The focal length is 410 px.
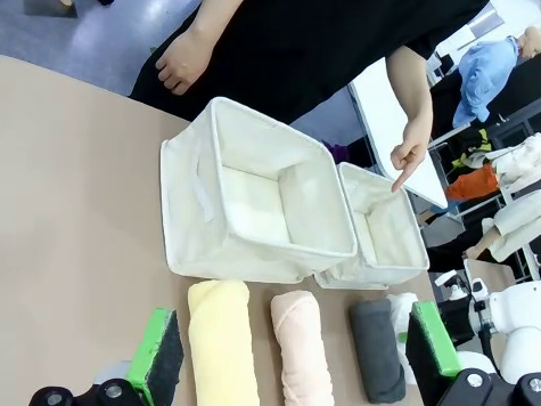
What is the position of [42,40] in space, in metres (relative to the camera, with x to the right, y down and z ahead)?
(-0.978, -0.686, 1.486)

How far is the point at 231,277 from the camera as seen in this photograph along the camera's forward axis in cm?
61.3

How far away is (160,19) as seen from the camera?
2.106m

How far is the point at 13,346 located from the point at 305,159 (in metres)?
0.564

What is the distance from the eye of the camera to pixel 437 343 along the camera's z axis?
10.4 centimetres

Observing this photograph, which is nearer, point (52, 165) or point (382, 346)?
point (52, 165)

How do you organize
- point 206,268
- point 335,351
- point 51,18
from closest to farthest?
point 206,268, point 335,351, point 51,18

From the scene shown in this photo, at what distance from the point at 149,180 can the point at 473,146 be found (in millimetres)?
4667

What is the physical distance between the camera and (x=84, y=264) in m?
0.461

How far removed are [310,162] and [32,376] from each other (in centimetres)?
57.1

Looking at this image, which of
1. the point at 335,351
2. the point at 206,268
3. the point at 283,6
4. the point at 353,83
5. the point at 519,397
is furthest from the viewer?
the point at 353,83

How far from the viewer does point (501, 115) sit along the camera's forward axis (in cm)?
447.0

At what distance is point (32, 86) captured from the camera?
49.3 centimetres

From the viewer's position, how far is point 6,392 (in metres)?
0.327

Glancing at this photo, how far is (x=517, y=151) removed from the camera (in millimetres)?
2813

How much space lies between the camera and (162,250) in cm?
55.4

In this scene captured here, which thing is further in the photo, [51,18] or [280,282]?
[51,18]

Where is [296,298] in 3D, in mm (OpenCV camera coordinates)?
(39, 144, 613)

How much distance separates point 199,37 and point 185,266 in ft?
1.153

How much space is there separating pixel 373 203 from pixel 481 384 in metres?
0.923

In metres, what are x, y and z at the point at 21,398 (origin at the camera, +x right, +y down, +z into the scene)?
(-0.257, 0.199, 0.335)

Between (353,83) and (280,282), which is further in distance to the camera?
(353,83)

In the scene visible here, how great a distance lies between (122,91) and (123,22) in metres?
0.471
